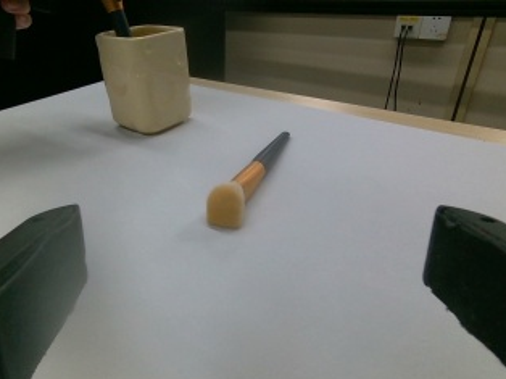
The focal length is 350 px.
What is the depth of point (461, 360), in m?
0.162
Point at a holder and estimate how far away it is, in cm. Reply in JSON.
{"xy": [147, 76], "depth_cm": 37.5}
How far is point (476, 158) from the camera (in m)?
0.324
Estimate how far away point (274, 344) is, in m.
0.176
